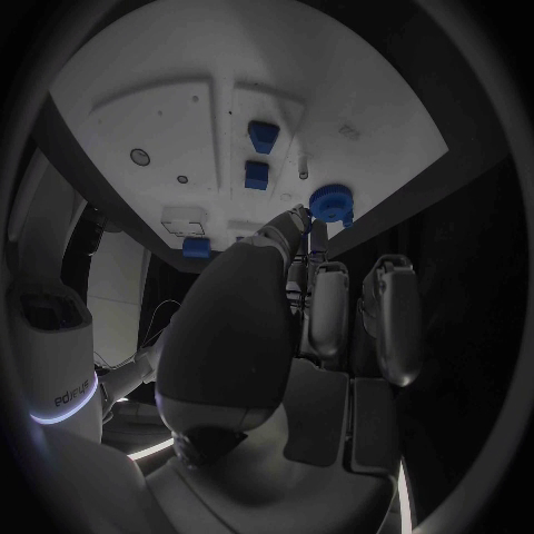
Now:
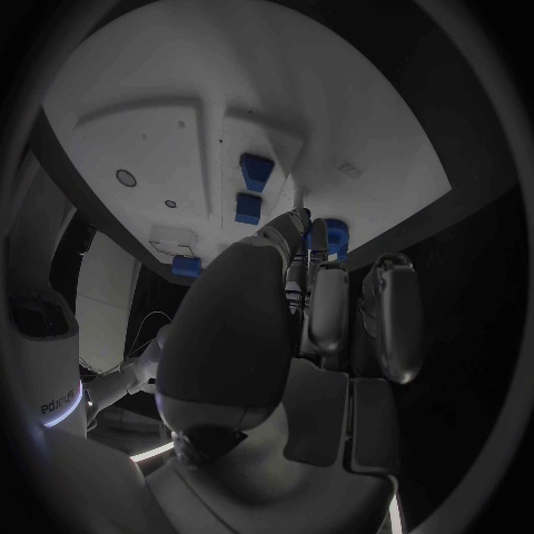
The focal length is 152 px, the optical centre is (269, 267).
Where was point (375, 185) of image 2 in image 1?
[374, 147]
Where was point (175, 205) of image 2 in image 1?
[186, 180]
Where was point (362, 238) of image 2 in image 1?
[366, 205]
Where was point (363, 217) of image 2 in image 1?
[366, 181]
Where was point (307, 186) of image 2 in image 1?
[310, 150]
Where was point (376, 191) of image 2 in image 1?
[376, 153]
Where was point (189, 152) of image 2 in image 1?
[201, 125]
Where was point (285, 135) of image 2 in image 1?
[288, 101]
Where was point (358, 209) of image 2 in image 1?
[361, 173]
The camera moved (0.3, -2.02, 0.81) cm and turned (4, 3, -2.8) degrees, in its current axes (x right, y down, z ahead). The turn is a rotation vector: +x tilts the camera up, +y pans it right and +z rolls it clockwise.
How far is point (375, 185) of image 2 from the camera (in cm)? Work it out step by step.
In image 1: (374, 147)
Lens distortion: too large to triangulate
Depth by eye ≈ 11.2 cm
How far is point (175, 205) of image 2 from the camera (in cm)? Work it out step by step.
In image 1: (186, 180)
Lens distortion: too large to triangulate
Depth by eye ≈ 13.8 cm
